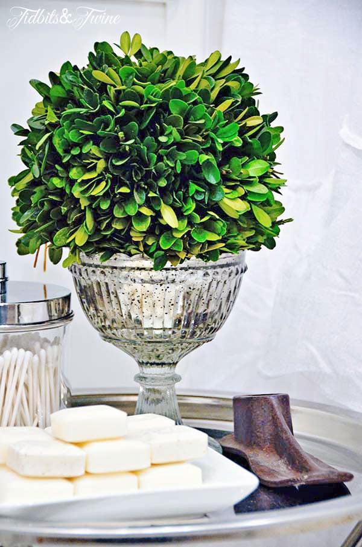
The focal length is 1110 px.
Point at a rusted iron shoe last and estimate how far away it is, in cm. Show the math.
Pixel: (275, 444)
Edge pixels: (233, 404), (327, 483)
Apparent size = √((327 − 233)² + (483 − 404)²) = 123 px
Actual size ≈ 10.8 cm
Distance = focal length × actual size ÷ apparent size = 1110 × 10.8 ÷ 123 = 97.5 cm
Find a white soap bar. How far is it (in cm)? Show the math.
Pixel: (46, 458)
Edge pixels: (7, 455), (85, 462)
Apparent size = √((85 − 7)² + (462 − 455)²) = 78 px
Actual size ≈ 5.8 cm
Distance = focal length × actual size ÷ apparent size = 1110 × 5.8 ÷ 78 = 82.5 cm
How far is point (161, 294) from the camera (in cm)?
97.4
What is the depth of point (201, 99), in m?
0.942
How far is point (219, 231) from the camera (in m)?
0.941
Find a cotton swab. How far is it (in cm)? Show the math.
Pixel: (20, 384)
Edge pixels: (11, 426), (27, 351)
Apparent size = √((27 − 11)² + (426 − 351)²) = 77 px
Actual size ≈ 6.8 cm
Distance = focal length × actual size ÷ apparent size = 1110 × 6.8 ÷ 77 = 98.0 cm
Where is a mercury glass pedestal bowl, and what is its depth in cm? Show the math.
Pixel: (158, 314)
Edge pixels: (87, 316), (230, 310)
Apparent size = √((230 − 87)² + (316 − 310)²) = 143 px
Actual size ≈ 12.9 cm
Distance = focal length × actual size ÷ apparent size = 1110 × 12.9 ÷ 143 = 100.1 cm
